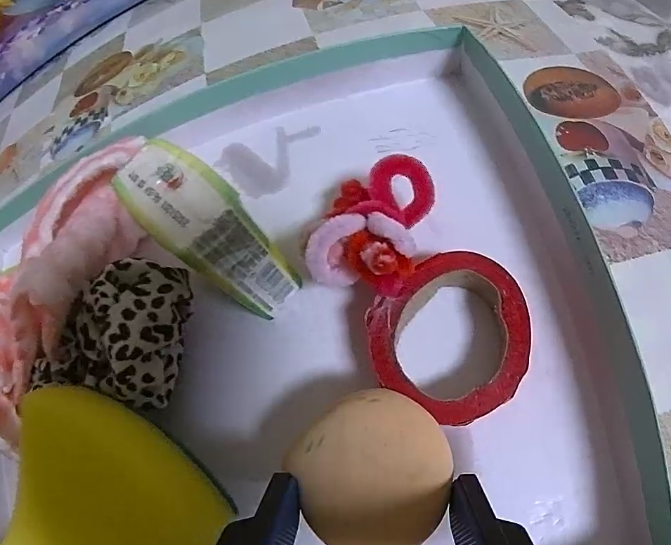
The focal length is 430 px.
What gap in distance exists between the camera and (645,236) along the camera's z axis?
149mm

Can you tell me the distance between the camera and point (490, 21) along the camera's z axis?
0.704 feet

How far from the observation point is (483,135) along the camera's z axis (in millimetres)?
177

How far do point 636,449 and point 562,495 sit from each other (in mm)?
31

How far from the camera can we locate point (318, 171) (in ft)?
0.608

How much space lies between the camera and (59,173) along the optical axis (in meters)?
0.194

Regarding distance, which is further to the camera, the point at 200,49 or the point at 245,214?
the point at 200,49

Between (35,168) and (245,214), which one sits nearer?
(245,214)

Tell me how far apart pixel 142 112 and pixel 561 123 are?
0.231 metres

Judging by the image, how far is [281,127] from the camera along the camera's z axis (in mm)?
200

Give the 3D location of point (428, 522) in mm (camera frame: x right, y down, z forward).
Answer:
(25, 67, 100)

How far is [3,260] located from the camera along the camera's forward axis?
0.215 m

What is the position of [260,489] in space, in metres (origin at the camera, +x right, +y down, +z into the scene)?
(-0.028, 0.076, 0.138)

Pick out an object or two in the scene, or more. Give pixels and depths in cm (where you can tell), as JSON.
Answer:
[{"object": "red tape ring", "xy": [452, 347]}, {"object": "sponge", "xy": [100, 493], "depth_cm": 9.4}, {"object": "leopard-print cloth", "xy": [130, 326], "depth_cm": 12.7}, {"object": "tan soft ball", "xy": [372, 472], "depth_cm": 10.5}, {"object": "red-pink pipe-cleaner twist", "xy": [367, 234], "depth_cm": 13.0}]

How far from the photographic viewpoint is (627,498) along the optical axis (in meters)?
0.107

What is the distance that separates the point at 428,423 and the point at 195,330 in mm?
101

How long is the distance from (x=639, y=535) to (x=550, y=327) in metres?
0.083

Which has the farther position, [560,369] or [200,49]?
[200,49]
